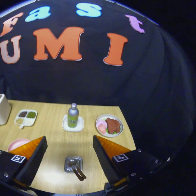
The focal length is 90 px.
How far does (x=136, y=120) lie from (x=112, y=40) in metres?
0.94

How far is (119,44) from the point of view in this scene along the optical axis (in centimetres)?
48.8

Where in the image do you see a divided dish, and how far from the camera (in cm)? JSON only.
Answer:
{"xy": [26, 117], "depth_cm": 43.4}

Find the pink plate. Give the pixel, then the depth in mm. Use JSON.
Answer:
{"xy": [18, 144], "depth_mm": 266}

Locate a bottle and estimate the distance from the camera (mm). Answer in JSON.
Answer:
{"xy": [73, 115], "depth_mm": 424}

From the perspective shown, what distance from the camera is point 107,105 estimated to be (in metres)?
0.83

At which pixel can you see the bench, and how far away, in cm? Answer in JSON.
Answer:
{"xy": [51, 120], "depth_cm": 51.5}

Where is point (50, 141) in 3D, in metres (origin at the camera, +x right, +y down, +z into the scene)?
(-0.237, 0.276, 0.382)

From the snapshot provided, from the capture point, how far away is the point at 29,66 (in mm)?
466

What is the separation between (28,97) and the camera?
638 mm

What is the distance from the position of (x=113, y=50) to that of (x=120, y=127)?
1.888 feet

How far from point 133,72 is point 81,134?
632 millimetres

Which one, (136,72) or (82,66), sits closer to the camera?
(82,66)

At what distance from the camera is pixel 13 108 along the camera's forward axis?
46.8cm

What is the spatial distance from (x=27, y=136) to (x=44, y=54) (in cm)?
61.3

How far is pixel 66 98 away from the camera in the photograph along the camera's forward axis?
71.0 cm

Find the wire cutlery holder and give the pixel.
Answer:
(73,164)

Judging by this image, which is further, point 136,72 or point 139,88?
point 139,88

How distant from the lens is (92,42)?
462 millimetres

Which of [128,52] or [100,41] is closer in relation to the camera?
[100,41]

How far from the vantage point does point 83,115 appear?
628mm

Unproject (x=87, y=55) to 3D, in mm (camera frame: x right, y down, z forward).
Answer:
(-45, -314, 515)
